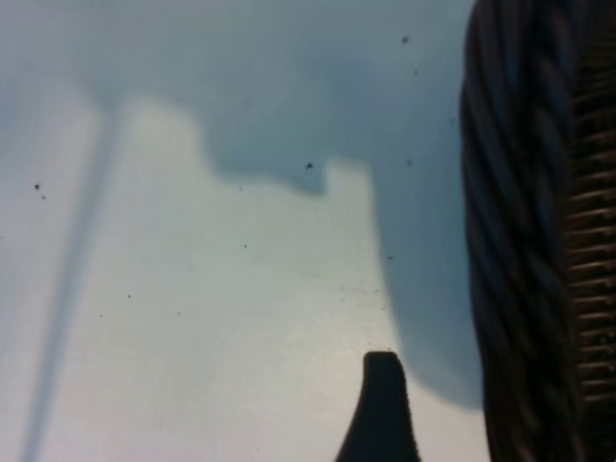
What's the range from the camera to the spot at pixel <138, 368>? 17.9 centimetres
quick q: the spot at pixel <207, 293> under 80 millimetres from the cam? no
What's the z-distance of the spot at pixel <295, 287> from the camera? 17.6 centimetres
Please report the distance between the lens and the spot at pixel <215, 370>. 18.1 centimetres
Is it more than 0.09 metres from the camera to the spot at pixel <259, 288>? yes
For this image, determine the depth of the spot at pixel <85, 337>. 17.6 centimetres
